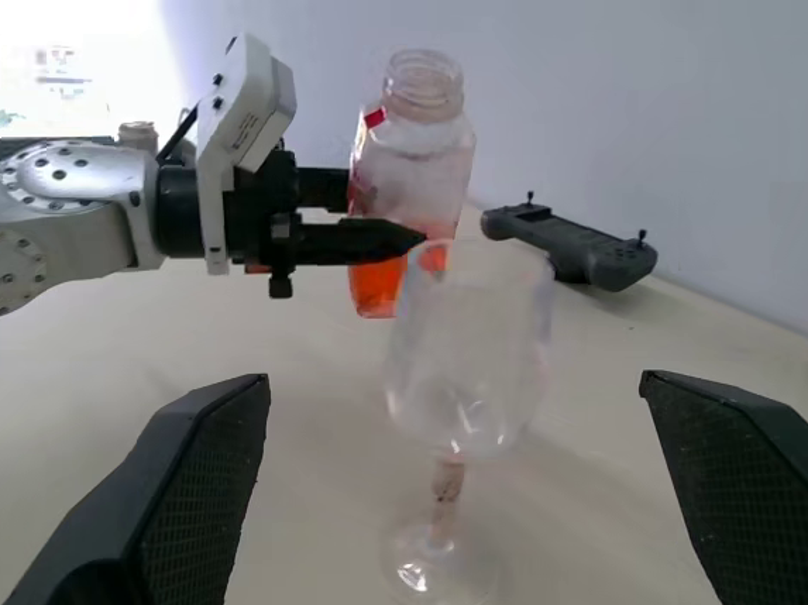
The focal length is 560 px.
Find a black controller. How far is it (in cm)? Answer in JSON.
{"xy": [607, 261], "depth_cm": 56.7}
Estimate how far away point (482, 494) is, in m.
0.35
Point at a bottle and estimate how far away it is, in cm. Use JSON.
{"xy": [412, 158], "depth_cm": 28.8}
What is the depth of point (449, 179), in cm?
30.2
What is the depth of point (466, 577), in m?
0.29
